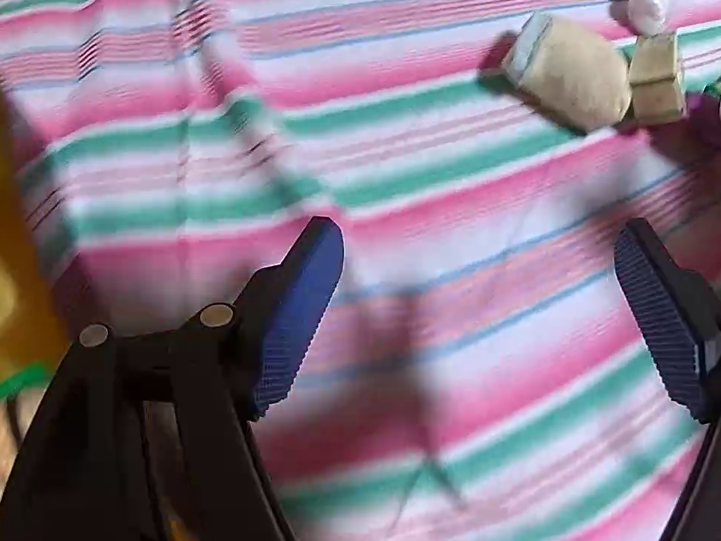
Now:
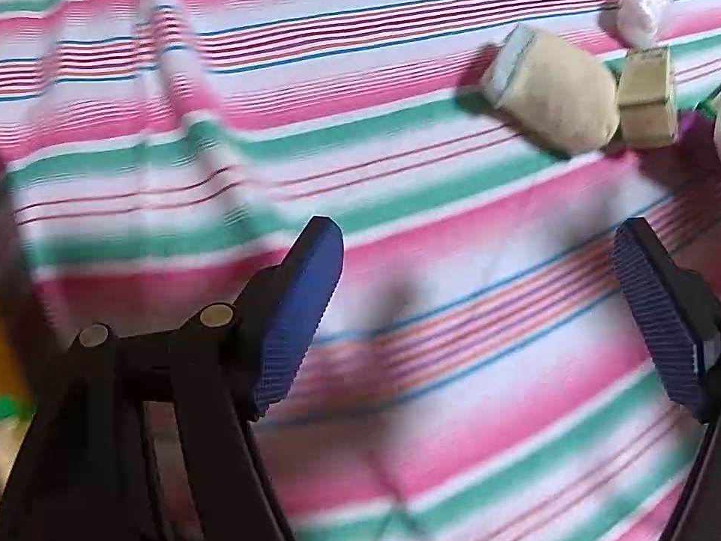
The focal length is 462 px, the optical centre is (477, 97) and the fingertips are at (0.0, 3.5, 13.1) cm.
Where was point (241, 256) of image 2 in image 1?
[283, 221]
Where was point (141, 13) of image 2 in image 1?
[179, 3]
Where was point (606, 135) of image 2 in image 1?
[619, 112]
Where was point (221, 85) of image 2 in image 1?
[261, 67]
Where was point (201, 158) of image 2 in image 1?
[244, 133]
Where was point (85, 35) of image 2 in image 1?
[124, 24]
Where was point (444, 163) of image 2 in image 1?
[469, 138]
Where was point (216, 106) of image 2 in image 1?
[257, 85]
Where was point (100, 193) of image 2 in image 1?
[144, 167]
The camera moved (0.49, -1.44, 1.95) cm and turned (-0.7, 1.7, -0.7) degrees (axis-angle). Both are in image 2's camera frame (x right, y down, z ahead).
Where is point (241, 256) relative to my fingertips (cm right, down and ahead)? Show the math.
Same point in image 1: (283, 221)
Lens distortion: too large to triangulate
Depth by eye ≈ 16.5 cm
Right of the camera ≈ -9.8 cm
Down from the camera ≈ 6.6 cm
From the fingertips = (right, down, depth) - fingertips = (-9.8, 6.6, 16.5) - (0.0, 3.5, 13.1) = (-9.8, 3.1, 3.4) cm
Between the fingers? no
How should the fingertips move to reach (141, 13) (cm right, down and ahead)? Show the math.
Same point in image 1: (179, 3)
Lens distortion: large, but it has little effect on this depth
Without the rotation = (179, 3) rotated by (0.7, -1.7, 0.7) degrees = (160, -9)
Shift in y = -9 - 13 = -22 px
Pixels from centre = -9 - 97 = -106 px
Depth = (focal length × move down - pixels from centre × move ahead) / shift = (462 × (-1.44) - (-106) × 1.95) / (-22) = (-665.28 - (-206.7)) / (-22) = -458.58 / (-22) = 20.8 cm
Right of the camera ≈ -19.1 cm
Down from the camera ≈ -4.7 cm
From the fingertips = (right, down, depth) - fingertips = (-19.1, -4.7, 20.8) - (0.0, 3.5, 13.1) = (-19.1, -8.2, 7.7) cm
Between the fingers? no
